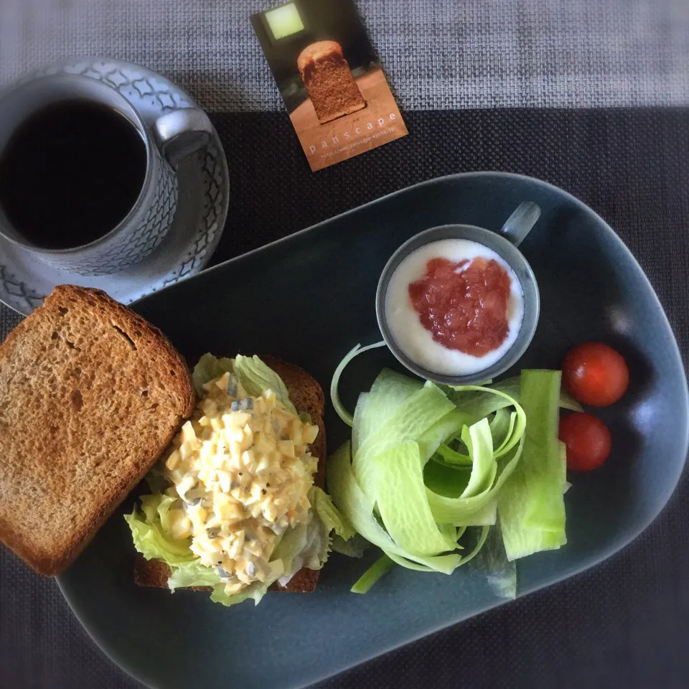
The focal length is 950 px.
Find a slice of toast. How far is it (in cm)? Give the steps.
Location: (302, 401)
Opposite edges: (197, 588), (319, 386)
Apparent size = sqrt((319 - 197)**2 + (588 - 386)**2) = 236 px
Physical size ~ 11.8 cm
Depth = focal length * physical size / apparent size = 950 * 11.8 / 236 = 47.5 cm
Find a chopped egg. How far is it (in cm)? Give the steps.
Location: (238, 479)
Opposite edges: (230, 593), (234, 377)
Apparent size = sqrt((234 - 230)**2 + (593 - 377)**2) = 216 px
Physical size ~ 9.7 cm
Depth = focal length * physical size / apparent size = 950 * 9.7 / 216 = 42.7 cm
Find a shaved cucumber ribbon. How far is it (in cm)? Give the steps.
Location: (338, 376)
Opposite edges: (337, 415), (359, 344)
Apparent size = sqrt((359 - 337)**2 + (415 - 344)**2) = 74 px
Physical size ~ 3.7 cm
Depth = focal length * physical size / apparent size = 950 * 3.7 / 74 = 47.5 cm
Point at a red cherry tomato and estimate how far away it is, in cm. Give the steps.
Location: (595, 374)
Opposite edges: (565, 356), (624, 392)
Apparent size = sqrt((624 - 565)**2 + (392 - 356)**2) = 69 px
Physical size ~ 3.4 cm
Depth = focal length * physical size / apparent size = 950 * 3.4 / 69 = 46.8 cm
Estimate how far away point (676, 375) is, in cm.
47.3
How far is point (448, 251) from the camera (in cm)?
46.4
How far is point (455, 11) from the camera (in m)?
0.51
